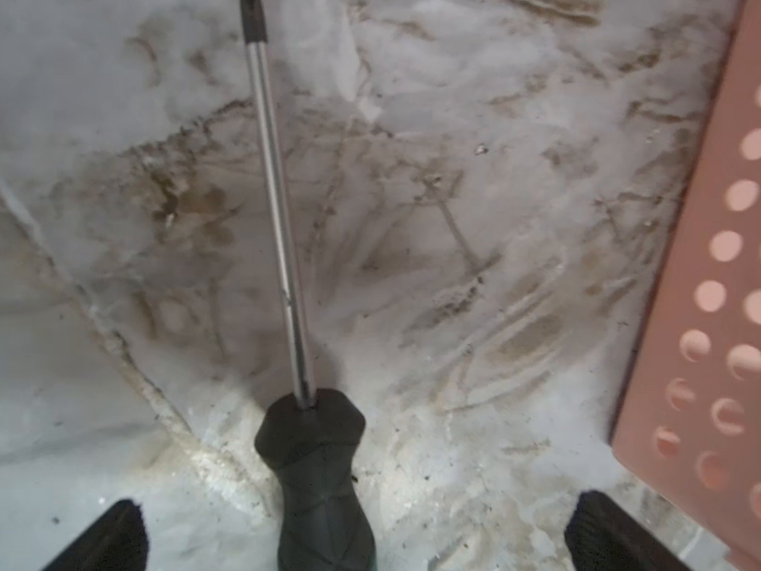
Still short of the slim screwdriver seen at (324, 493) after the jaws advance 0.007 metres straight ahead? Reply YES or NO. YES.
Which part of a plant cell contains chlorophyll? The chloroplast
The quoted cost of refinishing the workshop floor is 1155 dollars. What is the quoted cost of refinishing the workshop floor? The quoted cost of refinishing the workshop floor is 1155 dollars.
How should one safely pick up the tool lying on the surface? One should grasp the screwdriver firmly by its handle and keep the tip pointed away from people.
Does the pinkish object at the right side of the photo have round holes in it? Yes, the pinkish object has numerous round holes in it.
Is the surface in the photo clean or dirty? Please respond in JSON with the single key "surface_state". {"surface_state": "dirty"}
